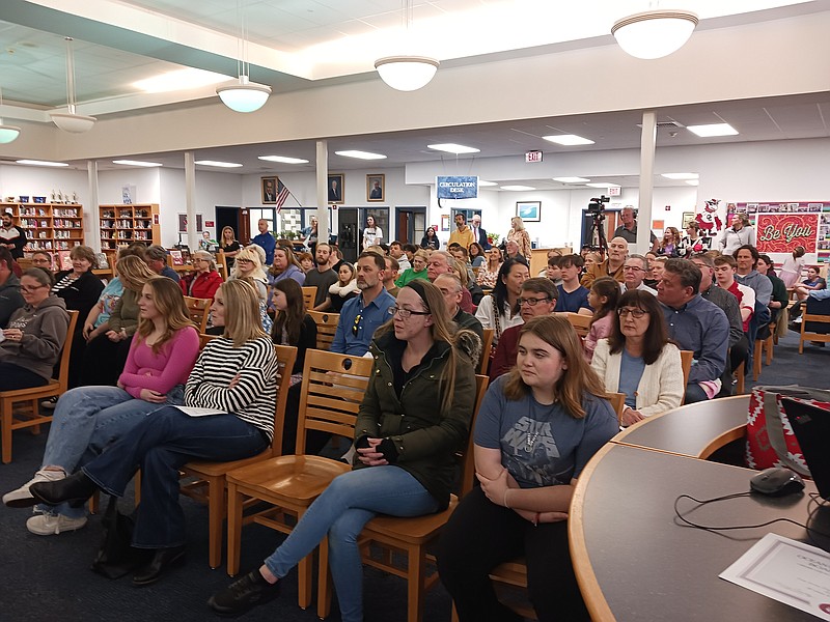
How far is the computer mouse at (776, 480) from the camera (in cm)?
156.7
